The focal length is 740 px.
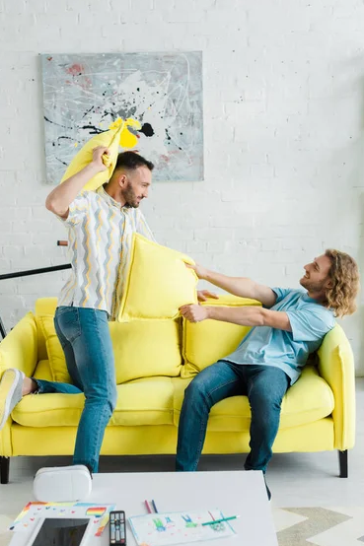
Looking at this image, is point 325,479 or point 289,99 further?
point 289,99

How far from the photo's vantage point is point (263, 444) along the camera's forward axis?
112 inches

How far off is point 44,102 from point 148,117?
60 cm

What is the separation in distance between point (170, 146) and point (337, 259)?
159cm

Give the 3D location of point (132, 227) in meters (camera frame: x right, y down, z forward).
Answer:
(-0.21, -0.19, 3.14)

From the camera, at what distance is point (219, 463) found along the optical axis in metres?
3.26

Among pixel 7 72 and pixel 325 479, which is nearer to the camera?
pixel 325 479

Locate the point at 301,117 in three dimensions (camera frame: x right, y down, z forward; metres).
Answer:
(0.70, -0.91, 4.37)

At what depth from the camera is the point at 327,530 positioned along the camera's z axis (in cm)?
260

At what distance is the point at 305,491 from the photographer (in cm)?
296

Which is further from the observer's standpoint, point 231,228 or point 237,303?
point 231,228

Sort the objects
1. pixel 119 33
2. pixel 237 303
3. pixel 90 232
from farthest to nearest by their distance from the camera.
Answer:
1. pixel 119 33
2. pixel 237 303
3. pixel 90 232

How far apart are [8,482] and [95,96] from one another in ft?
7.30

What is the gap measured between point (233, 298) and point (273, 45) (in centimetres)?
165

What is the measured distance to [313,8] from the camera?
4.28 m

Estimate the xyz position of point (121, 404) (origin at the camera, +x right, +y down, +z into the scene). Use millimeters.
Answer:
(-244, 534, 3015)

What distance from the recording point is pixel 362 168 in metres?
4.43

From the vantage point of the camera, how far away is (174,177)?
14.3 feet

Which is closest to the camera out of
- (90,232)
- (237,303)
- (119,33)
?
(90,232)

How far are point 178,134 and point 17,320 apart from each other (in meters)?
1.47

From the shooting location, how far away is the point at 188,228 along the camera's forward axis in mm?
4431

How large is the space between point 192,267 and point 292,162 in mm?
1438

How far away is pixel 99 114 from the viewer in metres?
4.28
